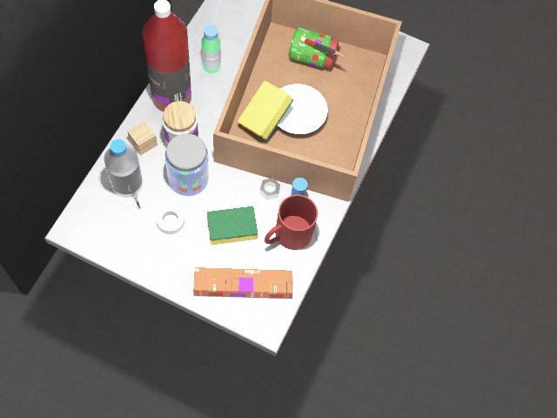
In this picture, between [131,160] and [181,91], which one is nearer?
[131,160]

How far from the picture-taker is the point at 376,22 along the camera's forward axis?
175.7 centimetres

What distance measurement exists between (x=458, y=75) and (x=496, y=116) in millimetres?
185

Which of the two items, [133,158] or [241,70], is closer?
[133,158]

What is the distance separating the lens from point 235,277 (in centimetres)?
156.8

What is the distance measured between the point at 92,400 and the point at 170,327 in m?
0.275

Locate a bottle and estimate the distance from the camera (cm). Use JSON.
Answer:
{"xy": [124, 169], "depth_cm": 155.4}

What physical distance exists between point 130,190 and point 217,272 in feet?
0.827

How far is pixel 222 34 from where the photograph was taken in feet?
6.055

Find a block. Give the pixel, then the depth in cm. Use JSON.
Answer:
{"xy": [142, 138], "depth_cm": 167.1}

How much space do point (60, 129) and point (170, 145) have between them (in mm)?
471

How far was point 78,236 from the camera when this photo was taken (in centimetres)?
161.8

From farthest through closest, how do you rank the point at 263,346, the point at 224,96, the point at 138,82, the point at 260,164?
the point at 138,82 > the point at 224,96 > the point at 260,164 > the point at 263,346

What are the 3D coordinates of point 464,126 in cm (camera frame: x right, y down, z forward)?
(58.5, -25.9, 250.7)

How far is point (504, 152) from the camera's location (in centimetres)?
247.7

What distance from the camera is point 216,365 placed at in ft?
7.039

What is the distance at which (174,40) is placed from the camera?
5.028ft

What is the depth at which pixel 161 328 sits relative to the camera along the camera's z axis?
217.7cm

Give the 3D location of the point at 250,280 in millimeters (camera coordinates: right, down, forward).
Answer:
(-56, 141, 1567)
